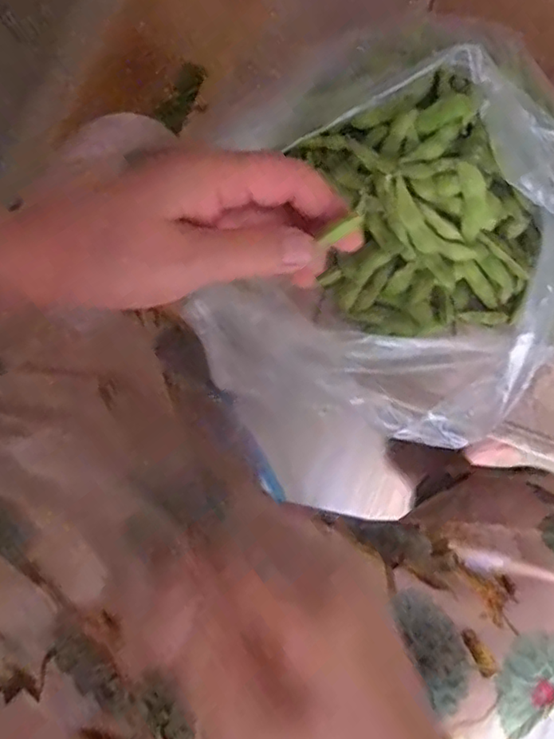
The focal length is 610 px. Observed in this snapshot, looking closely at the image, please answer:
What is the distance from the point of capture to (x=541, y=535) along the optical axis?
434 millimetres

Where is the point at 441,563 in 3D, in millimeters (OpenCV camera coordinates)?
(114, 127, 437)

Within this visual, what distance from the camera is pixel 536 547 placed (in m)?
0.43

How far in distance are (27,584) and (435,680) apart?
9.85 inches

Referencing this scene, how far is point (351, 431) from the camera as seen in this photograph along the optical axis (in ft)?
2.87

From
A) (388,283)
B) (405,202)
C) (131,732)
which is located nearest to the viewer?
(131,732)

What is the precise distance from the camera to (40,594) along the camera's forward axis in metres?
0.31

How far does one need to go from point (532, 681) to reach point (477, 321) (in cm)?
22.5

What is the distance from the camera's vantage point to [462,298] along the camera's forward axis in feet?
1.29

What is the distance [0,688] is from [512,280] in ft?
1.06

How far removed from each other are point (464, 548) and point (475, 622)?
0.144 ft

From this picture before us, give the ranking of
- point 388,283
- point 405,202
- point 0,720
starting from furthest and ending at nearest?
point 388,283
point 405,202
point 0,720

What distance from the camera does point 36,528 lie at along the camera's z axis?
1.129 ft

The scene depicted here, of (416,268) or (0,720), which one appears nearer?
(0,720)

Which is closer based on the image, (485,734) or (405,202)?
(405,202)

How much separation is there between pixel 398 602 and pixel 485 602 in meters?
0.06

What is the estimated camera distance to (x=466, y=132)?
34.4 cm

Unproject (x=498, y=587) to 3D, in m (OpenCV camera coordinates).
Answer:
(0.147, 0.139, 0.421)

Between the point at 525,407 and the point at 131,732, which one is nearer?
the point at 131,732

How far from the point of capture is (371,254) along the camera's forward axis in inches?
15.00

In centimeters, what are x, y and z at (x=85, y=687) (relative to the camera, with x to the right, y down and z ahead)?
(-7.6, 12.7, 29.0)

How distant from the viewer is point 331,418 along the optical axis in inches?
34.62
